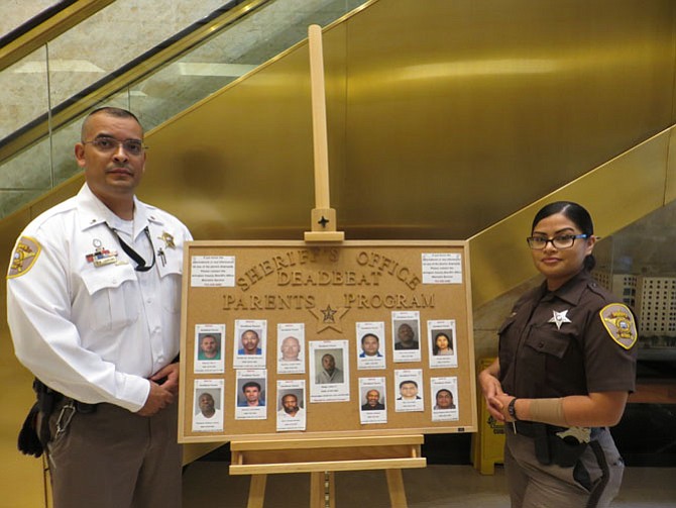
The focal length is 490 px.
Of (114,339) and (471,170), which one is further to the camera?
(471,170)

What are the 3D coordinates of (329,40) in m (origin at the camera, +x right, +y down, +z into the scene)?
(-0.04, -1.10, 2.55)

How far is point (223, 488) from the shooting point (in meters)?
2.99

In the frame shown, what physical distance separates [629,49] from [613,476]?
89.2 inches

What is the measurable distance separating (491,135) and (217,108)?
1470 mm

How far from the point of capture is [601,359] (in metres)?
1.45

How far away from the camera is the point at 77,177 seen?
2.33 m

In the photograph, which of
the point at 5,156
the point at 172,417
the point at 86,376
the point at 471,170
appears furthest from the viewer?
the point at 471,170

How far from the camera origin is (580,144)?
2.71 meters

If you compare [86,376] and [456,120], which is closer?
[86,376]

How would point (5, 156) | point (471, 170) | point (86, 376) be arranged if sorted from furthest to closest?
point (471, 170)
point (5, 156)
point (86, 376)

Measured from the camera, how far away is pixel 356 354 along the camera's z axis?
1632 millimetres

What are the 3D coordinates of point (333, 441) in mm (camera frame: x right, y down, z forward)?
(-14, 596, 1565)

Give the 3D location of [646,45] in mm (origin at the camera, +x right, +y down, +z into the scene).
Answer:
(1691, -1140, 2703)

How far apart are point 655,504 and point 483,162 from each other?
7.34ft

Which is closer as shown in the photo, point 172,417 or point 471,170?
point 172,417

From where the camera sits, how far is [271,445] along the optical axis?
1.53 m

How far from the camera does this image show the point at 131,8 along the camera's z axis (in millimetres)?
2457

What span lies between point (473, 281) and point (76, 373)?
187 cm

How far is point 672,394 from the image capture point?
305 cm

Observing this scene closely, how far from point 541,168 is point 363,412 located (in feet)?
5.98

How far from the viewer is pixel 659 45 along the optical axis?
2707mm

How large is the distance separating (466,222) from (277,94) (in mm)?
1234
